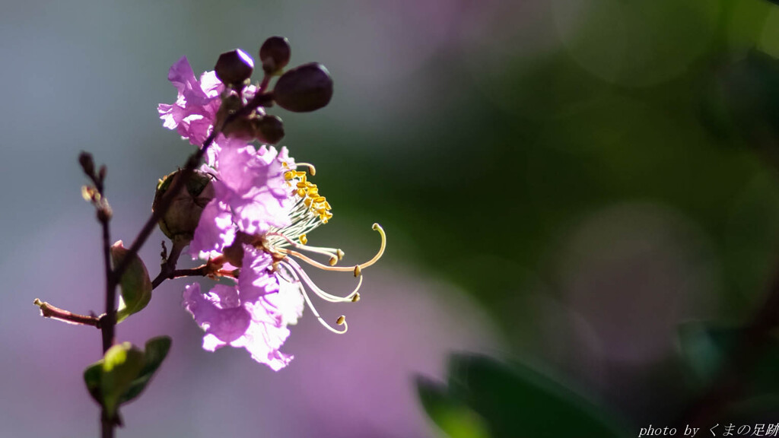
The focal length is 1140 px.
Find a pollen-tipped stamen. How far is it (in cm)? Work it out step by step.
Position in the image: (344, 268)
Edges: (280, 250), (383, 251)
Span in pixels = sqrt((383 - 280)**2 + (251 - 250)**2) = 103 px
Real span ~ 1.4 cm
Distance = focal length * real span / span in pixels = 1140 * 1.4 / 103 = 15.5 cm
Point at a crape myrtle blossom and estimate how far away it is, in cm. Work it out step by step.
Position in the image: (252, 233)
Edges: (185, 58), (287, 362)
Span in pixels = sqrt((287 - 185)**2 + (362 - 58)**2) = 321 px
Real span ~ 3.9 cm
Distance = focal length * real span / span in pixels = 1140 * 3.9 / 321 = 13.9 cm
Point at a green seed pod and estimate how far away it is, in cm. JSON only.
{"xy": [184, 205], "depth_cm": 12.8}
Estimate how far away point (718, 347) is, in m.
0.156
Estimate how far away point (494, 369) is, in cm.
13.8
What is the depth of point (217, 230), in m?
0.128
